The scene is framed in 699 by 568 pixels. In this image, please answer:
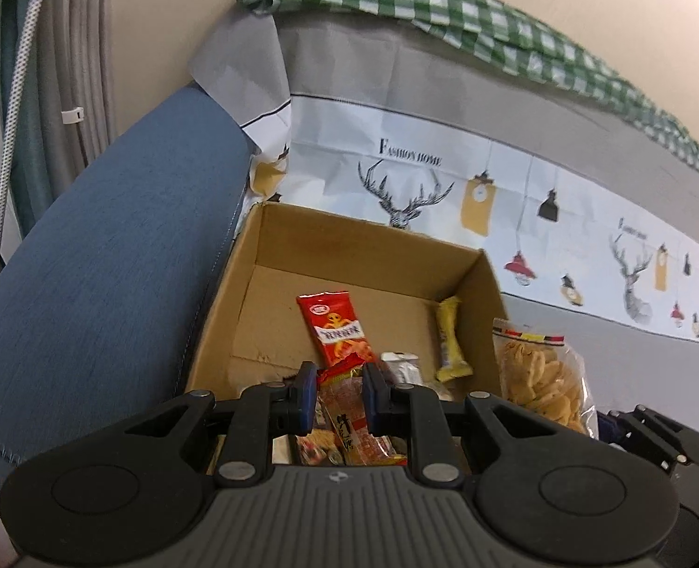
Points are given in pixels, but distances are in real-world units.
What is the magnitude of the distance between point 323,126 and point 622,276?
2.391ft

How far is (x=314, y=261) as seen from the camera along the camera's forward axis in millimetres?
411

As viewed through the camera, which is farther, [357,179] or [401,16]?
[357,179]

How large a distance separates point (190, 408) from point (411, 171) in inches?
23.02

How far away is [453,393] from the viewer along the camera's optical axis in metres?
0.364

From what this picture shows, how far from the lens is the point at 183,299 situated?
0.906 ft

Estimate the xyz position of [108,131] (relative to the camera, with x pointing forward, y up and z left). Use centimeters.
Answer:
(68.2, 40.2, 62.6)

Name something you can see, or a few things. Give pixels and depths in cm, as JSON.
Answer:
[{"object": "yellow packet", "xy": [451, 344], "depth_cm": 37.9}, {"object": "silver bar", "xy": [399, 366], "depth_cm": 33.7}, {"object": "open cardboard box", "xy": [369, 250], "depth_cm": 39.5}, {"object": "small orange-red snack packet", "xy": [348, 422], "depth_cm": 14.1}, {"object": "blue armrest", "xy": [108, 253], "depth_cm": 22.5}, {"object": "red snack packet", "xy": [334, 328], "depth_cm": 37.4}]

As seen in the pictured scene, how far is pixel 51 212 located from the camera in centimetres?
22.2

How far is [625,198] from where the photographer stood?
1.979ft

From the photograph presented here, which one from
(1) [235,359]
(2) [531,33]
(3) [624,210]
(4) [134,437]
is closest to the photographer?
(4) [134,437]

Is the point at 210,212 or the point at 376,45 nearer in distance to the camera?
the point at 210,212

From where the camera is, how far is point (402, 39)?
1.537 ft

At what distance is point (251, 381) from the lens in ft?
1.054

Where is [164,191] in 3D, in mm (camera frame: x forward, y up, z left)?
(297, 91, 180)

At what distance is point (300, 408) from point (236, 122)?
0.464 metres

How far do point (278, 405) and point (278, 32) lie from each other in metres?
0.569

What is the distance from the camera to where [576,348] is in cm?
49.7
